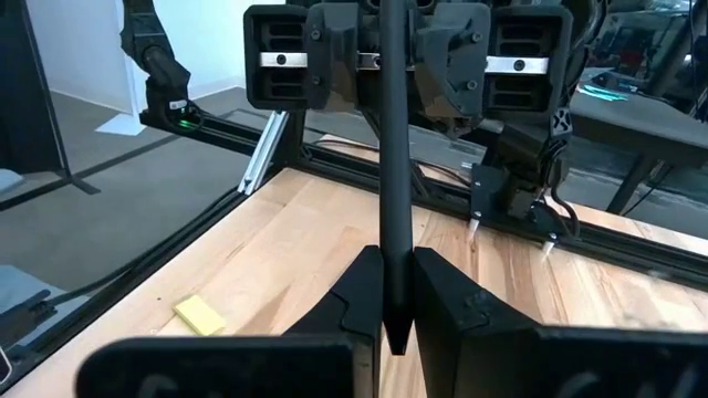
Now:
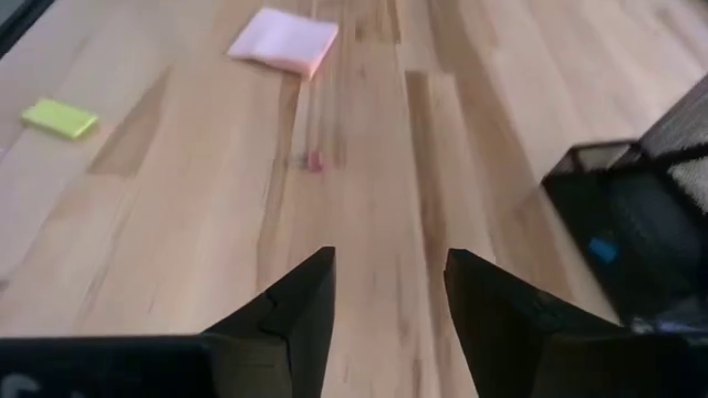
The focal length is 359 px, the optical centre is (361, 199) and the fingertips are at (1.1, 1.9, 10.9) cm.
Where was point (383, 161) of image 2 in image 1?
out of view
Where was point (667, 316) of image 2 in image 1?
out of view
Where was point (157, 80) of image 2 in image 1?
[277, 295]
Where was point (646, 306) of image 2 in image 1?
out of view
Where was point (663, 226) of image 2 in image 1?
out of view
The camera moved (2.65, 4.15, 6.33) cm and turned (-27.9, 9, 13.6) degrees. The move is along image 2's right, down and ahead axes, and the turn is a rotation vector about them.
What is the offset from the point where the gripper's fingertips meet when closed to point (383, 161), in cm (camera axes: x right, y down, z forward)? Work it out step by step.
In image 1: out of view, so can't triangulate
Estimated depth: about 25.4 cm
Right of the camera = (x - centre x) * depth / focal length = (383 - 361) * 25.4 / 359 = 1.6 cm
Down from the camera = (y - centre y) * depth / focal length = (161 - 199) * 25.4 / 359 = -2.7 cm
Offset = (right, down, depth) - fingertips = (1.6, -2.7, 25.4) - (1.1, 1.9, 10.9) = (0.5, -4.6, 14.5) cm
Between the fingers? no
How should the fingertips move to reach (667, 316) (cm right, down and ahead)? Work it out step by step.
In image 1: out of view, so can't triangulate
Estimated depth: about 19.1 cm
Right of the camera: about 16.5 cm
Down from the camera: about 6.3 cm
Offset = (right, down, depth) - fingertips = (16.5, 6.3, 19.1) - (1.1, 1.9, 10.9) = (15.4, 4.4, 8.2) cm
Between the fingers? no
